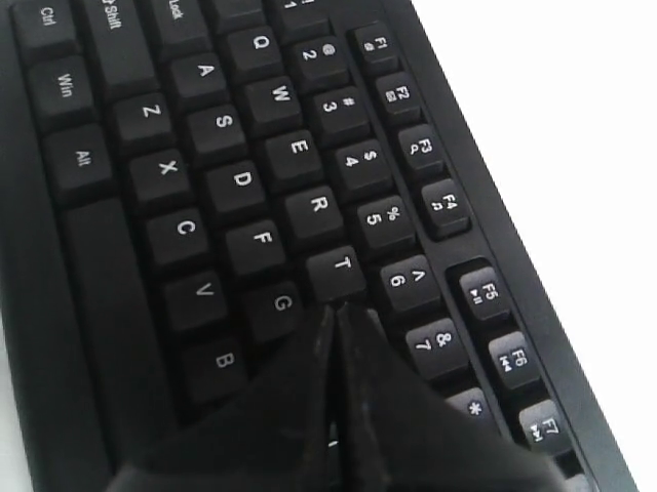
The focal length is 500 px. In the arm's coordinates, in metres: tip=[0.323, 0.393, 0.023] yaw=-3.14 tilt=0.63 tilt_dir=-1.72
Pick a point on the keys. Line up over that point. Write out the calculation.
Keys: pixel (237, 196)
Where the gripper would land: (326, 366)
Gap right in the image ≈ -0.026 m
Gap up in the image ≈ 0.046 m
Image right, in the arm's axes = (cos(yaw), sin(yaw)) = (cos(-3.14), sin(-3.14)) = (-1.000, -0.002)
Image up, in the arm's axes = (-sin(yaw), cos(yaw)) = (0.002, -1.000)
Move = gap right · image right + gap up · image up = -0.026 · (-1.000, -0.002) + 0.046 · (0.002, -1.000) = (0.026, -0.046) m
New position = tip + move = (0.323, 0.393) + (0.026, -0.046) = (0.349, 0.347) m
Distance to move = √(0.026² + (-0.046)²) = 0.053 m
Lined up before the move (within 0.02 m)? 0.053 ≥ 0.02, so no
